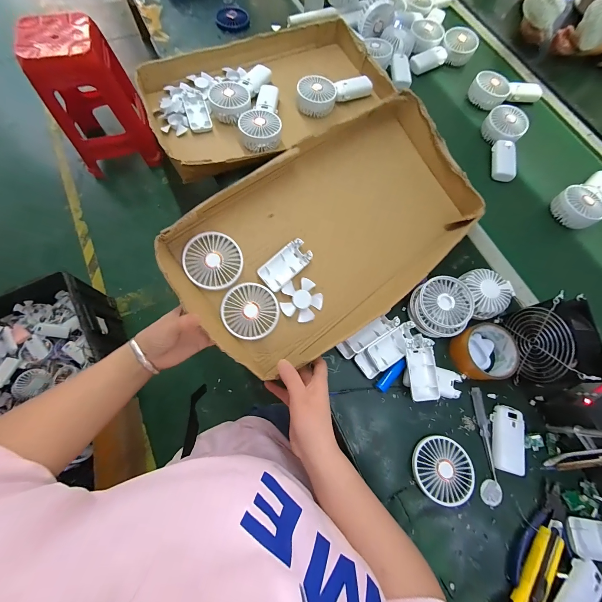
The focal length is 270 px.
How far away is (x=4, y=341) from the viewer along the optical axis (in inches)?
34.88

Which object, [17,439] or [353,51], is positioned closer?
[17,439]

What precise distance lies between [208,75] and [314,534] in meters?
0.875

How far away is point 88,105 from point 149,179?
409 millimetres

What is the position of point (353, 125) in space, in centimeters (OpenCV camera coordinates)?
(9.7, -32.0, 49.2)

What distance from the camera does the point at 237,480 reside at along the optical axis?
0.836 feet

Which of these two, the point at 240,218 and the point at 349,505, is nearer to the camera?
the point at 349,505

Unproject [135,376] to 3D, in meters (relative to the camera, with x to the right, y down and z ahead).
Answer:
(-0.234, 0.107, 0.380)

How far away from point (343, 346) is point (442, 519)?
0.283 metres

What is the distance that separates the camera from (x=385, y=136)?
518 millimetres

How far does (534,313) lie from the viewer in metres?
0.421

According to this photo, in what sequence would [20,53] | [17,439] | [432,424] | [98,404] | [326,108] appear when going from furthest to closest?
[20,53], [326,108], [432,424], [98,404], [17,439]

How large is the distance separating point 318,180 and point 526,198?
1.507 ft

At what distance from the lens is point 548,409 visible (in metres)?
0.440

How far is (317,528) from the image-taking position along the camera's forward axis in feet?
0.917

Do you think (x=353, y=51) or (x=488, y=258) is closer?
(x=488, y=258)

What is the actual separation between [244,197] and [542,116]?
80.9 cm

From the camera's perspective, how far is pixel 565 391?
42.2cm

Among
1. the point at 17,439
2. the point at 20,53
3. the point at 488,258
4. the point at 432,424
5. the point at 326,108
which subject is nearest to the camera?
the point at 17,439

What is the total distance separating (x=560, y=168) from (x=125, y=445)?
1.496 m

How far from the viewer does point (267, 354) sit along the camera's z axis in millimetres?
425

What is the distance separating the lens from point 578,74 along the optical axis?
2.479 feet

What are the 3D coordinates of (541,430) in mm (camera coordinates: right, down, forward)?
(391, 210, 438)
